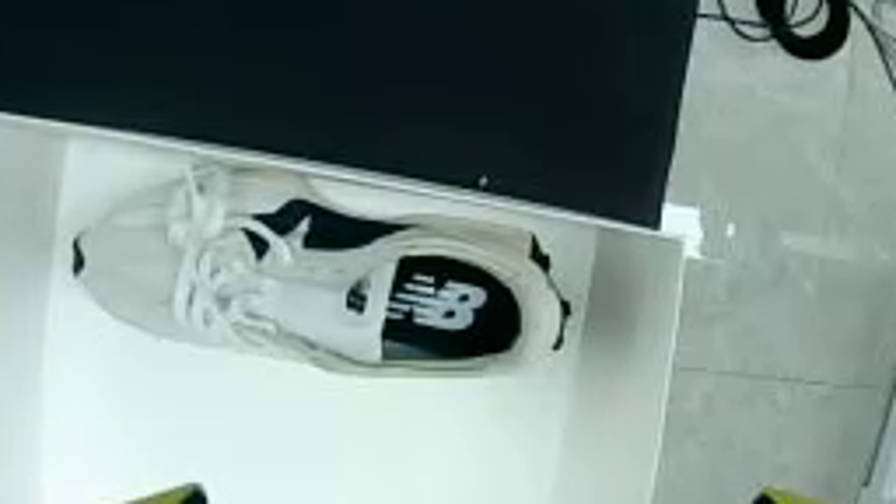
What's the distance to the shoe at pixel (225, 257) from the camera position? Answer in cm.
Looks like 38.3cm.

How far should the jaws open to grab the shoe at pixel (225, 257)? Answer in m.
0.084m, roughly.

